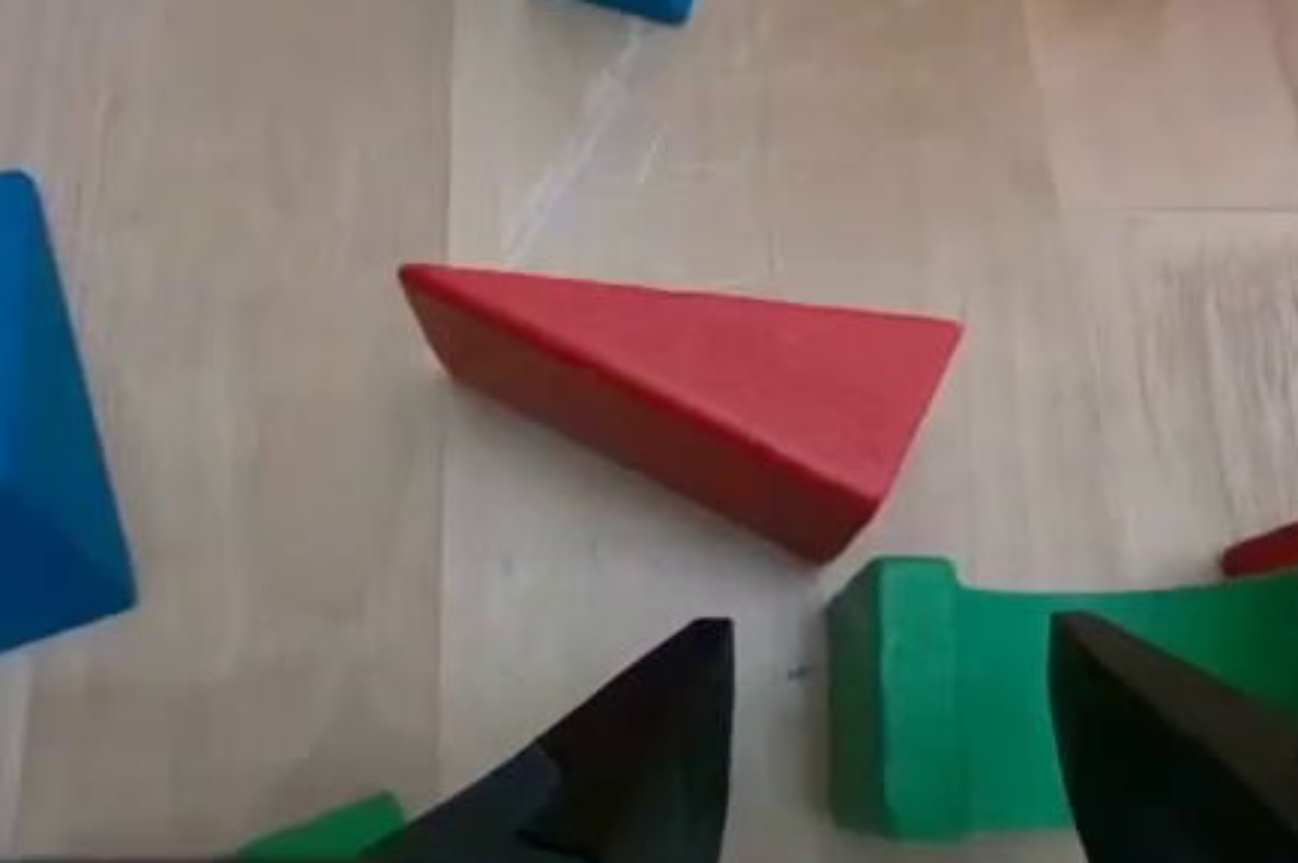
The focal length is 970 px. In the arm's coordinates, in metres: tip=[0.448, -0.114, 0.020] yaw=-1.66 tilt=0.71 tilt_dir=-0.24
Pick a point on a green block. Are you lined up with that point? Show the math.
Green block: at (945, 768)
Where the gripper would land, going straight down: (885, 651)
Offset right in the image ≈ 0.005 m
Offset up in the image ≈ -0.014 m
Image right, in the arm's axes = (cos(yaw), sin(yaw)) = (cos(-1.66), sin(-1.66)) = (-0.089, -0.996)
Image up, in the arm's axes = (-sin(yaw), cos(yaw)) = (0.996, -0.089)
Move = offset right × image right + offset up × image up = 0.005 × (-0.089, -0.996) + (-0.014) × (0.996, -0.089) = (-0.014, -0.004) m
Goal = tip + move = (0.448, -0.114) + (-0.014, -0.004) = (0.434, -0.118) m
Distance to move = √((-0.014)² + (-0.004)²) = 0.015 m
Lined up (within 0.02 m)? 0.015 < 0.02, so yes
